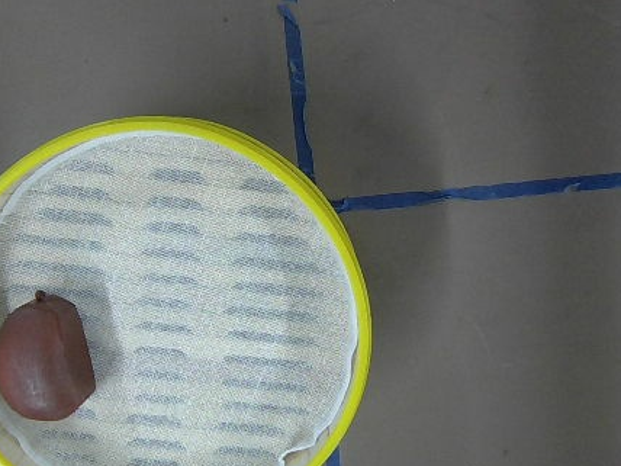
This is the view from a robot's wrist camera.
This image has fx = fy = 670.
Which is nearer in depth, the point at (459, 2) or the point at (129, 385)? Answer: The point at (129, 385)
What distance separates the point at (293, 202) from the point at (459, 2)? [centimeters] Answer: About 18.5 centimeters
Can you tell me whether the point at (293, 202) or the point at (608, 273) is closer to the camera? Answer: The point at (293, 202)
Tell me how far it is between the point at (129, 385) and the point at (125, 121). [centimeters] Answer: About 14.7 centimeters
What is the depth value of the point at (131, 125)? [centimeters] Answer: About 33.7 centimeters
